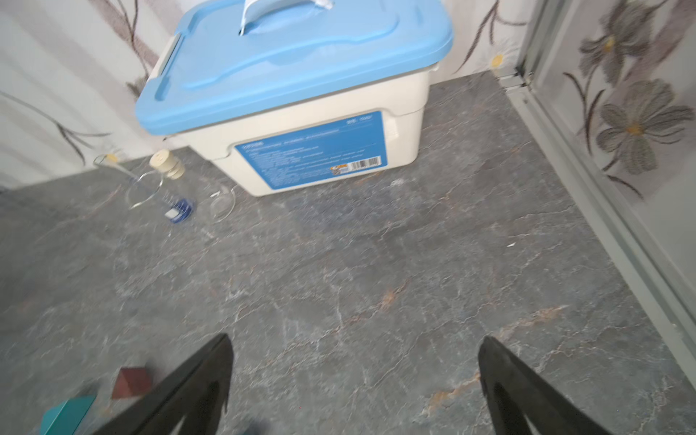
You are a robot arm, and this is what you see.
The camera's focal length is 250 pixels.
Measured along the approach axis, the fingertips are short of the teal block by 9.3 cm.
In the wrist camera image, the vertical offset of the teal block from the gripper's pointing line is 24.8 cm down.
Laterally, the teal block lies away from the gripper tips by 34.7 cm left.
